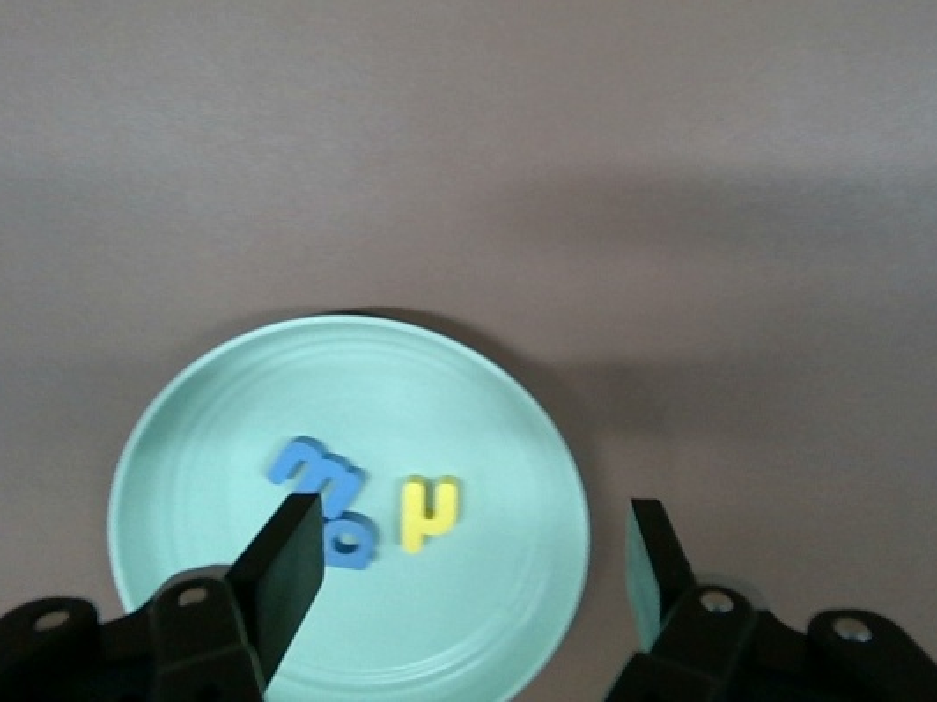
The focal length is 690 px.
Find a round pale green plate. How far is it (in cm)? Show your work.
Location: (451, 621)
Opposite edges: (110, 508), (585, 508)
Span in the image = 585 - 110 = 475 px
True span ≈ 19.6 cm
Distance from the camera = focal length * true span / span in the image = 690 * 19.6 / 475 = 28.5 cm
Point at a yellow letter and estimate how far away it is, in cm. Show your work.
Location: (420, 521)
Opposite edges: (402, 515), (457, 515)
Span in the image = 457 - 402 = 55 px
True span ≈ 2.4 cm
Distance from the camera = focal length * true span / span in the image = 690 * 2.4 / 55 = 30.1 cm
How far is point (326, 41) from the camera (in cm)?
27.8
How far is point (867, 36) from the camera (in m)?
0.286
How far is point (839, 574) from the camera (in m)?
0.326
